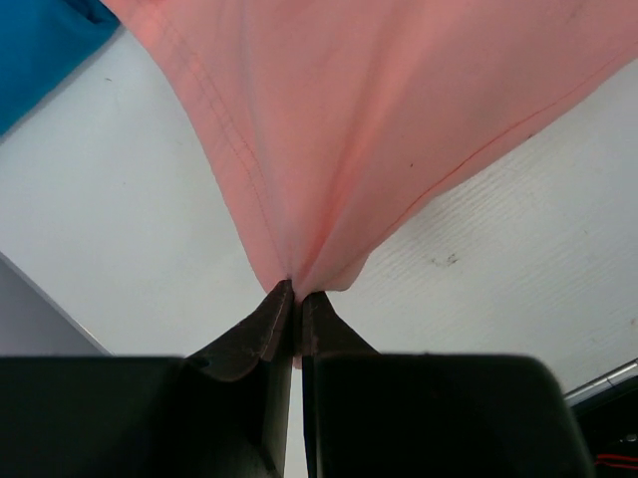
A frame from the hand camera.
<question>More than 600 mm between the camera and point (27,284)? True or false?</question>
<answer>False</answer>
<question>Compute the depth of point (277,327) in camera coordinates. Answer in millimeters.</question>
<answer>97 mm</answer>
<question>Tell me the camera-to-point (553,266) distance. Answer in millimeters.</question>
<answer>255 mm</answer>
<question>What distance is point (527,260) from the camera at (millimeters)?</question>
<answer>257 mm</answer>
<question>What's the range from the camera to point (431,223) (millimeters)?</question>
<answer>261 mm</answer>
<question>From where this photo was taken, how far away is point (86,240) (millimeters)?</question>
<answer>321 mm</answer>
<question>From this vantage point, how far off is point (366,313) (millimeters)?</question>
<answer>293 mm</answer>
